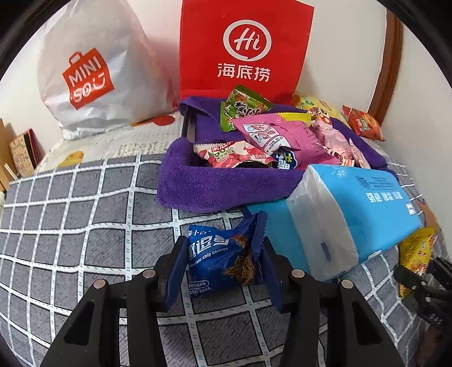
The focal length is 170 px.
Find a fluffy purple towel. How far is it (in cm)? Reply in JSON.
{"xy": [198, 189], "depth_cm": 13.5}
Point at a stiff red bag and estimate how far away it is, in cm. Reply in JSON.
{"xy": [246, 48], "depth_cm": 21.4}
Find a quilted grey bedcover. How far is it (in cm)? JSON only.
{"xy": [84, 226], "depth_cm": 12.3}
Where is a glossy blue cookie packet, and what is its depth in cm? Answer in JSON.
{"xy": [223, 258], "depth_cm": 10.0}
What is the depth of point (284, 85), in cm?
26.9
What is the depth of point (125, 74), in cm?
18.4
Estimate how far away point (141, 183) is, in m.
0.16
